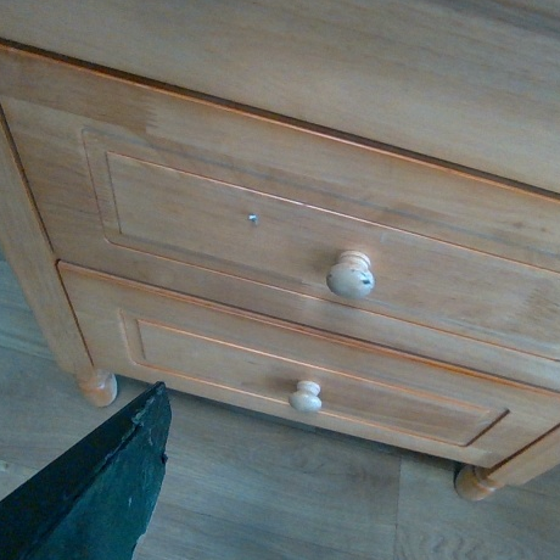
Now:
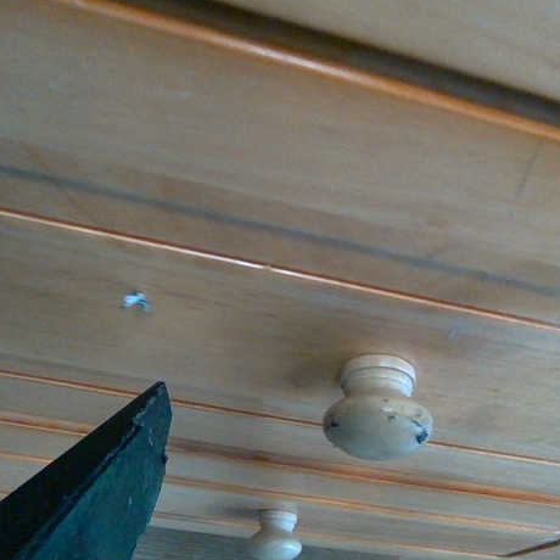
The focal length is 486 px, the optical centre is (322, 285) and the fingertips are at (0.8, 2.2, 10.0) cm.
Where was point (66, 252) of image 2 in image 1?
[229, 196]
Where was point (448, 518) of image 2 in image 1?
[413, 391]
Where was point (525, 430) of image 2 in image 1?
[433, 305]
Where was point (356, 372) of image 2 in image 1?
[342, 257]
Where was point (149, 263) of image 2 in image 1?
[260, 201]
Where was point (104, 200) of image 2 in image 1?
[248, 175]
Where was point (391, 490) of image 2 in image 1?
[374, 358]
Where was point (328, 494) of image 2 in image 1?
[338, 363]
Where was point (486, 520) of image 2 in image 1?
[438, 395]
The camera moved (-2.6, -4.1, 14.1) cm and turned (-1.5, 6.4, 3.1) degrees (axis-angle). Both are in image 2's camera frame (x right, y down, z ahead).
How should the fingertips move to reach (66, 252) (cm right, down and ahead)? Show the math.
In image 1: (229, 196)
Lens distortion: small
Without the rotation = (229, 196) rotated by (1.5, -6.4, -3.1) degrees = (165, 187)
Parallax in x = 165 − 66 = 99 px
Pixels from centre = 165 − 322 = -157 px
Depth = (focal length × move right − pixels from centre × move ahead) ÷ parallax = (486 × (-2.6) − (-157) × 14.1) ÷ 99 = (-1263.6 − (-2213.7)) ÷ 99 = 950.1 ÷ 99 = 9.6 cm
Right of the camera = (x − centre x) × depth ÷ focal length = (66 − 322) × 9.6 ÷ 486 = -5.1 cm
Down from the camera = (y − centre y) × depth ÷ focal length = (252 − 285) × 9.6 ÷ 486 = -0.7 cm
Offset = (right, down, depth) − fingertips = (-5.1, -0.7, 9.6) − (0.8, 2.2, 10.0) = (-5.9, -2.9, -0.4) cm
If I closed now, would that point be between the fingertips? no
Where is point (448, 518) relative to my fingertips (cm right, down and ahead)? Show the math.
In image 1: (413, 391)
Lens distortion: small
Without the rotation = (413, 391) rotated by (1.5, -6.4, -3.1) degrees = (363, 373)
Parallax in y = 373 − 518 = -145 px
Pixels from centre = 373 − 285 = 88 px
Depth = (focal length × move down − pixels from centre × move ahead) ÷ parallax = (486 × (-4.1) − 88 × 14.1) ÷ (-145) = (-1992.6 − 1240.8) ÷ (-145) = -3233.4 ÷ (-145) = 22.3 cm
Right of the camera = (x − centre x) × depth ÷ focal length = (448 − 322) × 22.3 ÷ 486 = 5.8 cm
Down from the camera = (y − centre y) × depth ÷ focal length = (518 − 285) × 22.3 ÷ 486 = 10.7 cm
Offset = (right, down, depth) − fingertips = (5.8, 10.7, 22.3) − (0.8, 2.2, 10.0) = (5.0, 8.5, 12.3) cm
If I closed now, would that point be between the fingertips? no
